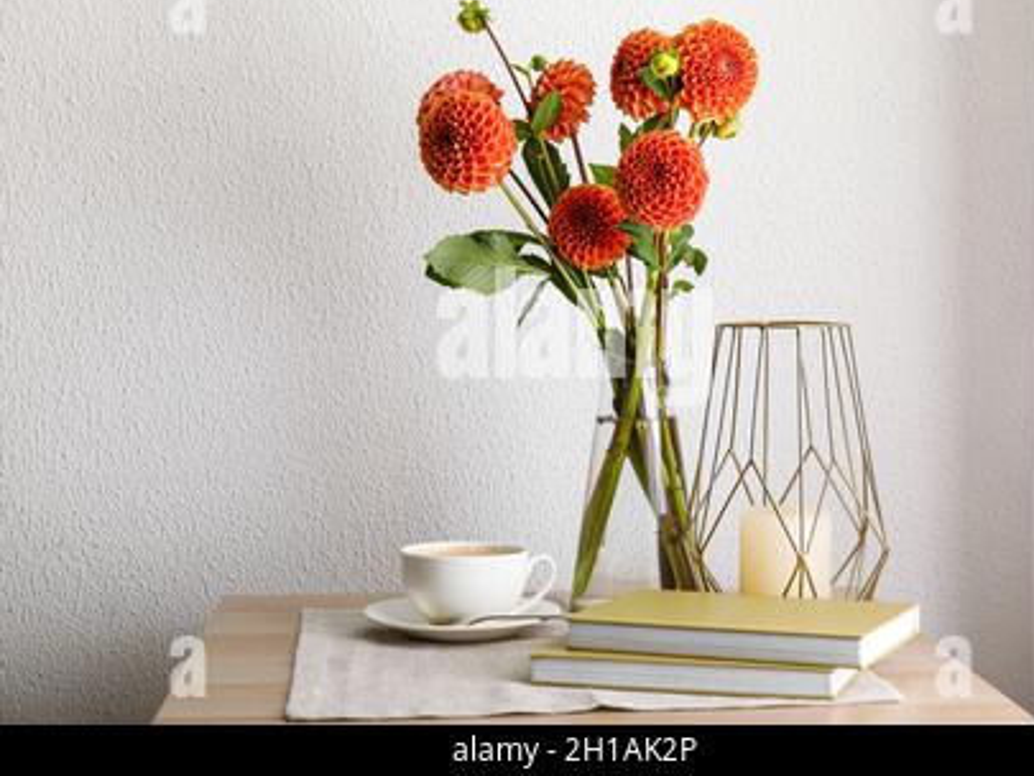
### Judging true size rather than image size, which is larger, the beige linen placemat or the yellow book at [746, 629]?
The beige linen placemat.

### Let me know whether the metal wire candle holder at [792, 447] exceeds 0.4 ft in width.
Yes.

